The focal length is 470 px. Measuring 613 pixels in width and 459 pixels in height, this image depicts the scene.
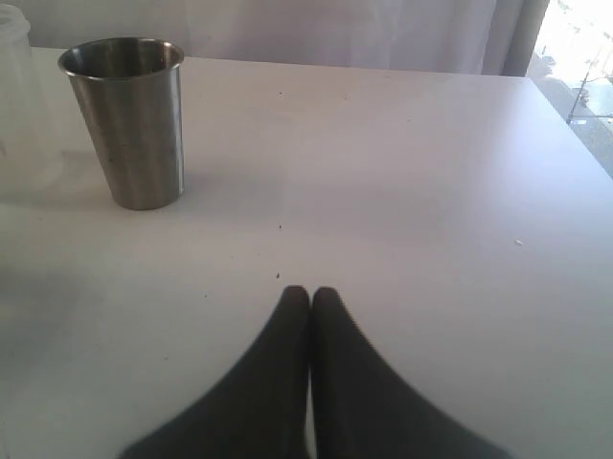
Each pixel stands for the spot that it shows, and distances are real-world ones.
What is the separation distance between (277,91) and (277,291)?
14.98 inches

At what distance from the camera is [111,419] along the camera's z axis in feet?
0.849

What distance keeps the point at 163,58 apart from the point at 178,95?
0.128ft

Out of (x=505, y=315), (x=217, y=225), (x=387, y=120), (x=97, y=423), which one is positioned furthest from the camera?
(x=387, y=120)

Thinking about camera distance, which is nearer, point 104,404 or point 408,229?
point 104,404

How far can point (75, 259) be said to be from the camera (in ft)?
1.183

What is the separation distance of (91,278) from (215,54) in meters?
0.511

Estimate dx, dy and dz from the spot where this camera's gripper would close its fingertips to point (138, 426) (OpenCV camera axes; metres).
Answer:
(-0.091, 0.084, 0.136)

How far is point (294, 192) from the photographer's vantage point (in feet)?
1.457

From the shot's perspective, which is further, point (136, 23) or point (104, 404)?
point (136, 23)

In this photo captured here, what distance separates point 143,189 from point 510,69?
0.651 meters

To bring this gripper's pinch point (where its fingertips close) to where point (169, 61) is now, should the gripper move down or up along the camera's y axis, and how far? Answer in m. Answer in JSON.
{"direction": "up", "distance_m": 0.156}

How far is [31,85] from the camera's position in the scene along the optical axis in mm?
413

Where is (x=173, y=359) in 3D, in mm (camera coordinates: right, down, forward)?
(-81, 92, 291)

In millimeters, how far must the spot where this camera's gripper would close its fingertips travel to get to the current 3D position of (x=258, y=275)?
236

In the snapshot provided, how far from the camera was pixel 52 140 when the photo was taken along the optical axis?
451mm

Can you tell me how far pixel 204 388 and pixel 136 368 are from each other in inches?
1.75

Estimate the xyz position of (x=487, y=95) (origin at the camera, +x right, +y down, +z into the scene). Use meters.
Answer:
(0.252, -0.158, 0.660)

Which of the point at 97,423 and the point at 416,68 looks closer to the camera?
the point at 97,423

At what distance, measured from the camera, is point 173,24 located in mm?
735

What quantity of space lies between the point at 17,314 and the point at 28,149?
0.552 ft

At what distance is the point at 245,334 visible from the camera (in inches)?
12.12

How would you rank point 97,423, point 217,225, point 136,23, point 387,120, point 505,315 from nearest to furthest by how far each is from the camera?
point 97,423 < point 505,315 < point 217,225 < point 387,120 < point 136,23

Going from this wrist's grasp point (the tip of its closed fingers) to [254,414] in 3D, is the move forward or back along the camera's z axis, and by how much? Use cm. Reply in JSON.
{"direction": "back", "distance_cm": 5.5}

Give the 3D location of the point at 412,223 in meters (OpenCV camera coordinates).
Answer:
(0.093, 0.013, 0.411)

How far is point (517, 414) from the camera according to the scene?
26.9 centimetres

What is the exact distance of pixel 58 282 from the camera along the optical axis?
341 millimetres
